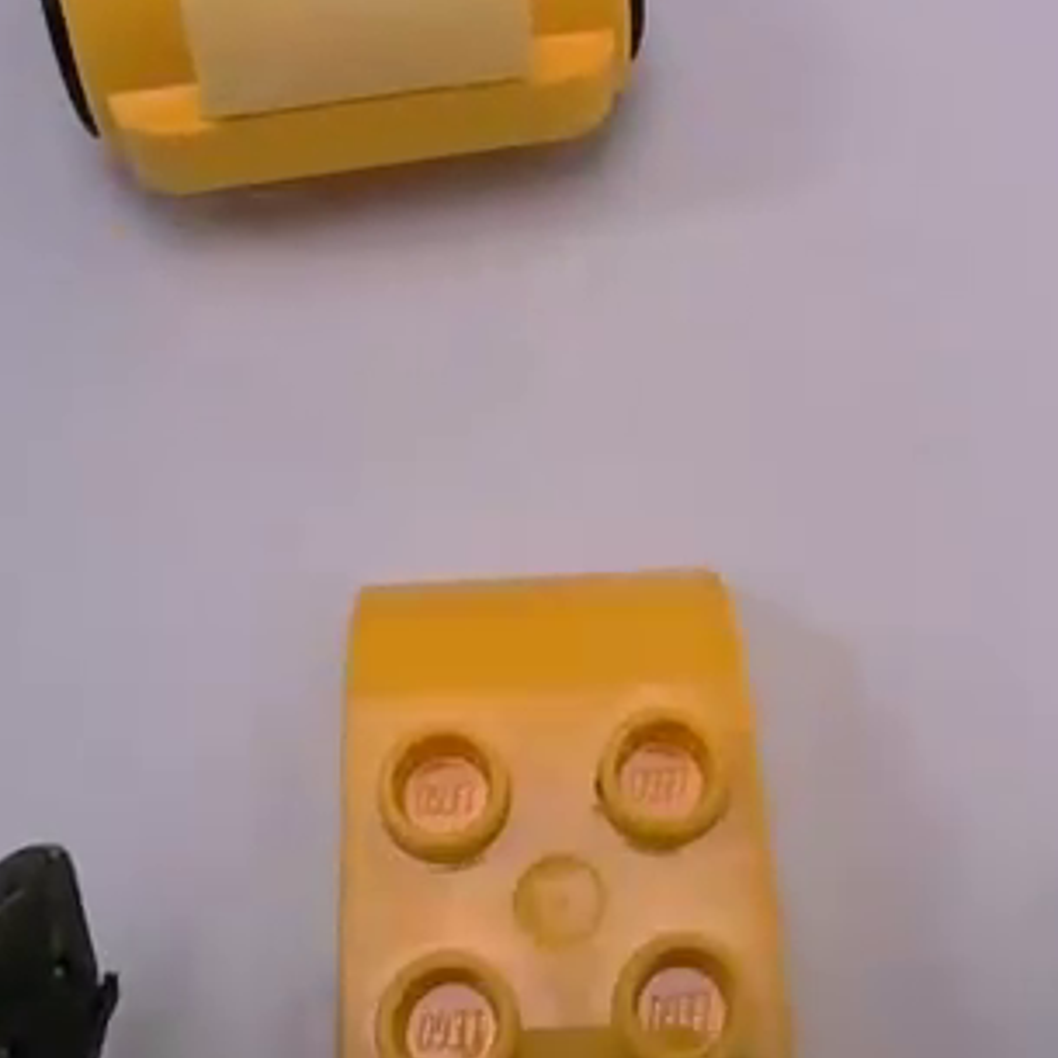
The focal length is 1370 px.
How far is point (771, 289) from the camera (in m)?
0.150
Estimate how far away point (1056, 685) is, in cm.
12.9
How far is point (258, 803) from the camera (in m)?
0.119
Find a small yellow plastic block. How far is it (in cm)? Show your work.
Position in the image: (563, 1021)
Endpoints: (341, 905), (775, 905)
Size in pixels = 775 - 341 = 434 px
Physical size: about 3.0 cm
Distance from the camera = focal length * physical size / size in pixels = 1370 * 3.0 / 434 = 9.5 cm
